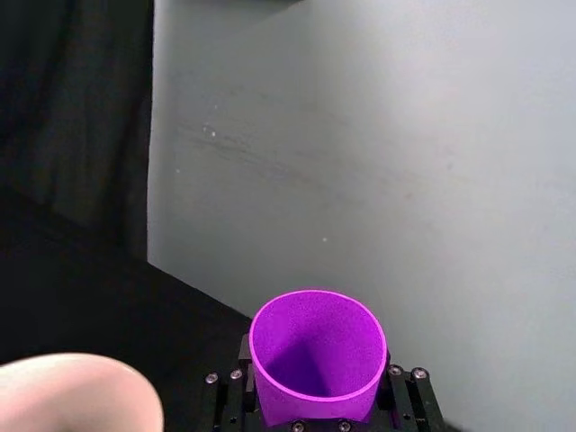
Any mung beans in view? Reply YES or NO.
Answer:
NO
Quick one: point (x=200, y=110) or point (x=487, y=223), which is farther out from the camera?
Answer:
point (x=200, y=110)
What's nearer the camera in this picture, point (x=41, y=150) or the cup at (x=317, y=355)?
Answer:
cup at (x=317, y=355)
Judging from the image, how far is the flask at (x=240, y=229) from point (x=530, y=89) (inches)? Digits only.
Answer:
flask not visible
Depth reading at point (x=310, y=195) (inches)? Digits only.
Answer:
29.1
